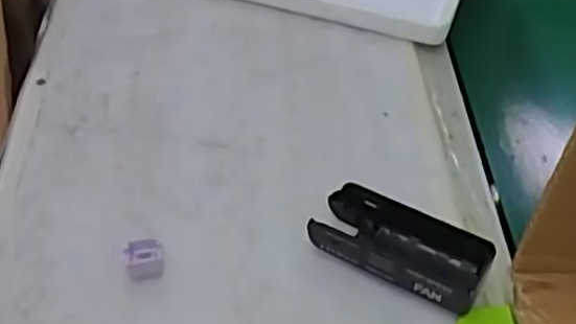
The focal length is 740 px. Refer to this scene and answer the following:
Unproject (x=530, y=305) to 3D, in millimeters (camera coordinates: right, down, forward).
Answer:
(136, 81, 409)

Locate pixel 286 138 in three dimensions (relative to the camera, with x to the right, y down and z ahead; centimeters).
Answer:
(-0.1, -1.7, 53.1)

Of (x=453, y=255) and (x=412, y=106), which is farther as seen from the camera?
(x=412, y=106)

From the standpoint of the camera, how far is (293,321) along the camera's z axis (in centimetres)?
42.5

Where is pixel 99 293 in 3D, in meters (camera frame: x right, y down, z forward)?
(-0.111, 0.077, 0.443)

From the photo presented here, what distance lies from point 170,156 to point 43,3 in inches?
8.53

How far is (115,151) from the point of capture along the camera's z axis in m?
0.522

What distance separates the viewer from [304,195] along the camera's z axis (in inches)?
19.24

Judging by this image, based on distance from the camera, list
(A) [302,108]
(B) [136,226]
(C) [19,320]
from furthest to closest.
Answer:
(A) [302,108]
(B) [136,226]
(C) [19,320]

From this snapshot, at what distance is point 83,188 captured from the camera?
496mm

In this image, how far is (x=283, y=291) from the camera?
43.8 centimetres

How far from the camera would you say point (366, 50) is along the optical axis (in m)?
0.604

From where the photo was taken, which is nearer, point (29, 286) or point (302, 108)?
point (29, 286)

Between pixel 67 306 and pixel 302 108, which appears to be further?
pixel 302 108

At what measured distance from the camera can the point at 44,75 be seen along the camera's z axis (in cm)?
57.1

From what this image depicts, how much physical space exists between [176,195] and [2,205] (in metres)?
0.106

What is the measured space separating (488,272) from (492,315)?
0.109ft

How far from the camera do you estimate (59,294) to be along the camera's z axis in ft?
1.444

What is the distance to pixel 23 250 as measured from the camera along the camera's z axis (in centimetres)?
45.8

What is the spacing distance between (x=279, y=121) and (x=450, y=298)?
0.187 m

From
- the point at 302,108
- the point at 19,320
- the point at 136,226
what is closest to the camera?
the point at 19,320

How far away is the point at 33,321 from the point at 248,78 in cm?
23.7

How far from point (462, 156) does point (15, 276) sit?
12.39 inches
